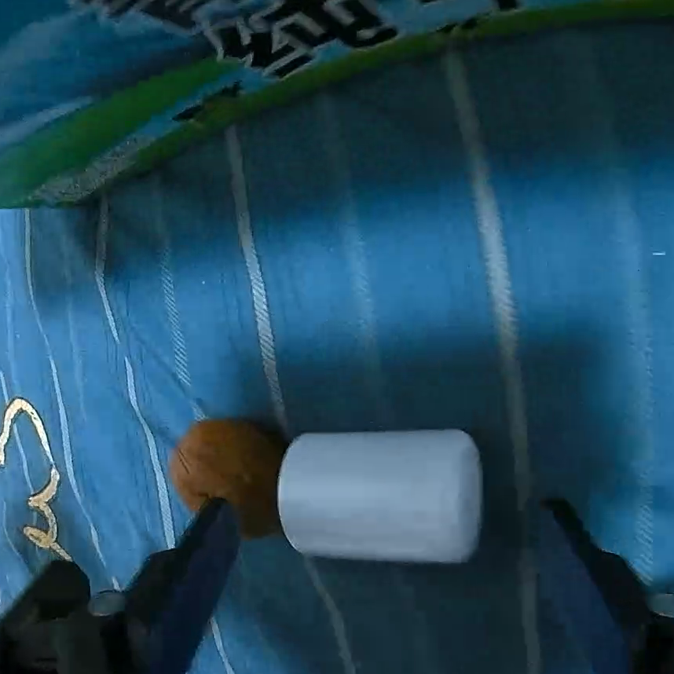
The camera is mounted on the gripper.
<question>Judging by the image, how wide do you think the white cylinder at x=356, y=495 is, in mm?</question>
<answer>Approximately 29 millimeters.</answer>
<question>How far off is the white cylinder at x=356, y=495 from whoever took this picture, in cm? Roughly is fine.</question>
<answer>Maybe 10 centimeters.</answer>
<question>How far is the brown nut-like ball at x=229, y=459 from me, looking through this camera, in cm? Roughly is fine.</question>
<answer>12 centimeters or so.</answer>
